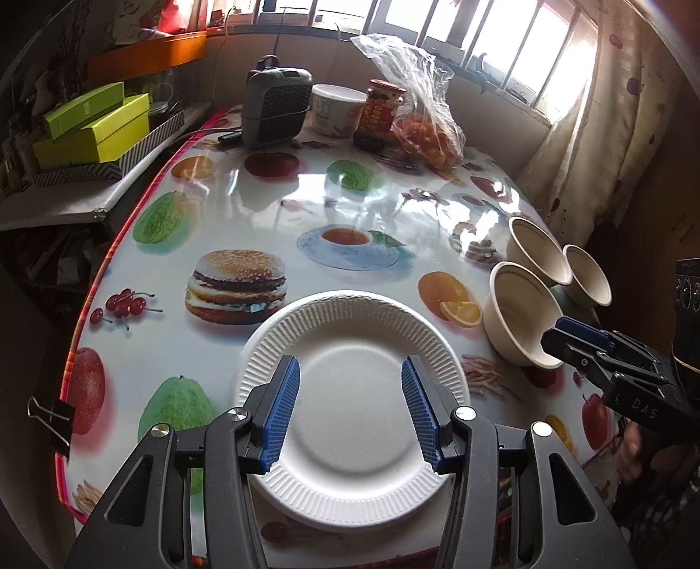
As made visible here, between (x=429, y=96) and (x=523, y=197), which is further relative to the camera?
(x=523, y=197)

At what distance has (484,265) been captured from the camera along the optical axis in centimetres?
32.8

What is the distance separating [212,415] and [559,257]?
0.486 metres

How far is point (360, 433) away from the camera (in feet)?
0.582

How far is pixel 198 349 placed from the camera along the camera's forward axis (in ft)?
0.618

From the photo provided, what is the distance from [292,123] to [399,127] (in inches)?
8.68

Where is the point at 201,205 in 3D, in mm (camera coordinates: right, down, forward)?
(-175, -105, 274)

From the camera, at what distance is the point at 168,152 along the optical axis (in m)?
0.395

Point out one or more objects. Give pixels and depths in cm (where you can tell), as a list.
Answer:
- white ribbed paper plate (352,438): 17.4 cm
- red-lidded jar (379,114): 38.6 cm
- binder clip (53,418)
- small grey fan heater (276,107): 31.6 cm
- white tub (335,107): 40.0 cm
- fruit-print table (263,206): 29.4 cm

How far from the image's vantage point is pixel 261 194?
30.7cm

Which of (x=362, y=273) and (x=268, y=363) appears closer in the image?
(x=268, y=363)

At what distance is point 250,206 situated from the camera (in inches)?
11.40

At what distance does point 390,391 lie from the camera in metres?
0.199

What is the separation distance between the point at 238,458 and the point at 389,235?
28.9 cm

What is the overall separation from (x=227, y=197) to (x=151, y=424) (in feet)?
0.857

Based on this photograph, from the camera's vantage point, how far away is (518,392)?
0.228m

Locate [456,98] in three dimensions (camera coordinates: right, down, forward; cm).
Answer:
(29.8, -53.6, 54.9)

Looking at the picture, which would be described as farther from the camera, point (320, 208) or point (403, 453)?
point (320, 208)
